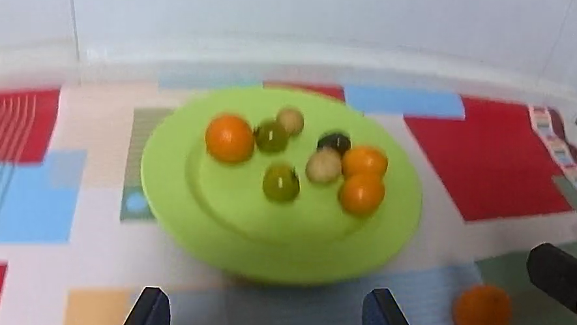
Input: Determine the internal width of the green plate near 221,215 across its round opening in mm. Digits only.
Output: 196
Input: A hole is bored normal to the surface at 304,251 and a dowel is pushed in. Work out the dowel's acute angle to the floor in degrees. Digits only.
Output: 72
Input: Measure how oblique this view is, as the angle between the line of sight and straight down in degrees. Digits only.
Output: 50
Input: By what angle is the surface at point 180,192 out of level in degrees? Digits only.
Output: 19
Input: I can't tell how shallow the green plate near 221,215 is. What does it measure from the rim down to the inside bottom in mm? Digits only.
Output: 15
